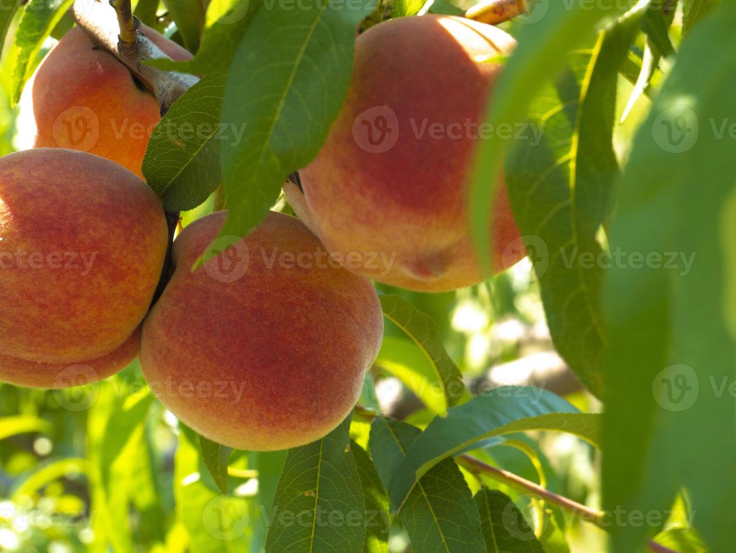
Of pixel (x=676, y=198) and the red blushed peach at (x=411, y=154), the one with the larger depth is the red blushed peach at (x=411, y=154).
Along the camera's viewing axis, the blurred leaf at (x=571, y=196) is 30.9 centimetres out.
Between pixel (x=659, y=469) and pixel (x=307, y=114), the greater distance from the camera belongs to pixel (x=307, y=114).
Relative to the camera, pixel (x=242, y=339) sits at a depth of 37.9 centimetres.
